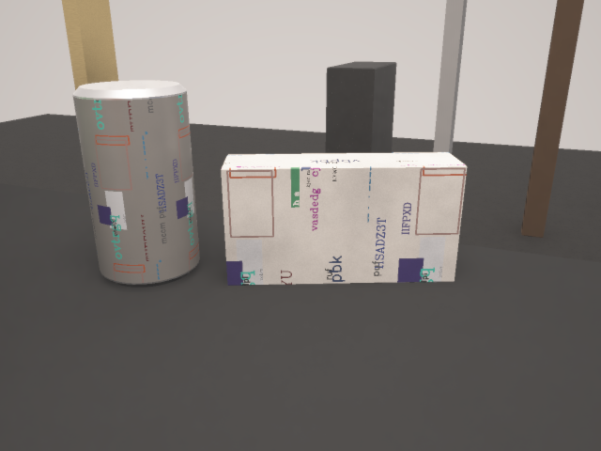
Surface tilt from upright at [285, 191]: 0 deg
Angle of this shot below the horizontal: 21 deg
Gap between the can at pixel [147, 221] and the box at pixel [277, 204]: 2.2 centimeters
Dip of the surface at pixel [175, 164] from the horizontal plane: 90 deg
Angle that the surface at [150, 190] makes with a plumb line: 0 deg
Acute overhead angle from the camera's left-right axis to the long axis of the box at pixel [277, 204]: 2 deg
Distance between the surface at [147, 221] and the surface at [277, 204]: 7.9 centimeters
